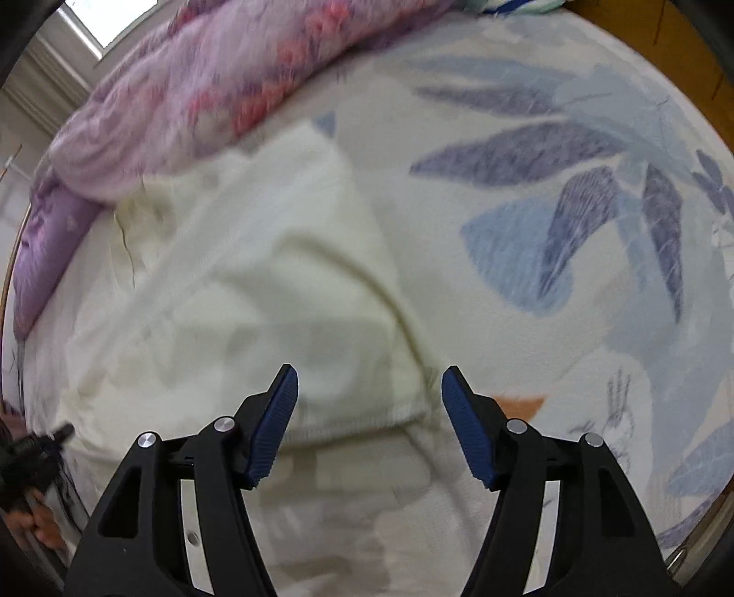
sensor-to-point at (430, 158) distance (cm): 21.3
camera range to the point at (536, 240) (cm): 17.4
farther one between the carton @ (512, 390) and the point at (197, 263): Can't see any carton.
